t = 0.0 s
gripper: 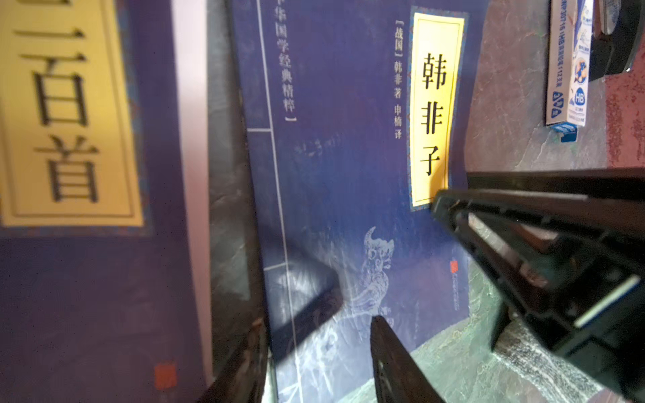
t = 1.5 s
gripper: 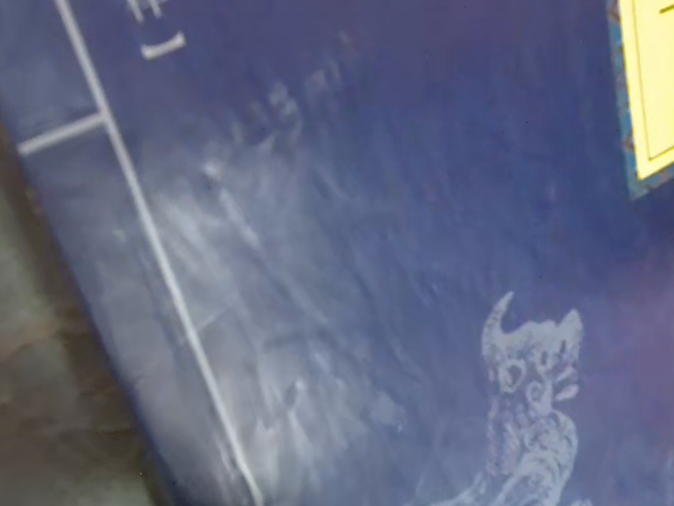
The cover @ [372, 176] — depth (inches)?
3.3
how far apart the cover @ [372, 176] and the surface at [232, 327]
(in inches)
1.0
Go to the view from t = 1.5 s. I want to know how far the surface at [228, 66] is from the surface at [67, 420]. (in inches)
1.8
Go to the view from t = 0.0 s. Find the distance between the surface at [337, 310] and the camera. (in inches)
4.4
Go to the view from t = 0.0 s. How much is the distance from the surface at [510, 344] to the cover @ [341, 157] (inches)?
8.0
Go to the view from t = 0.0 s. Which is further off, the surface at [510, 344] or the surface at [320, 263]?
surface at [510, 344]
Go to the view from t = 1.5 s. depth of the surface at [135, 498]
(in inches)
3.4
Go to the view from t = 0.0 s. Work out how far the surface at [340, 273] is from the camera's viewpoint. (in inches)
4.4
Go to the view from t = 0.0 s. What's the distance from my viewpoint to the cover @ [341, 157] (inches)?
4.2
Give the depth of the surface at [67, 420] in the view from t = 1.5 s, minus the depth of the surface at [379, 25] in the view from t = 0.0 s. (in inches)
-1.1
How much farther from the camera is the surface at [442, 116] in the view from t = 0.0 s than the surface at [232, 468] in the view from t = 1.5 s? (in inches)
2.1
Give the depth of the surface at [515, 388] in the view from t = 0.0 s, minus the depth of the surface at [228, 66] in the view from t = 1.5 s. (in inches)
5.6
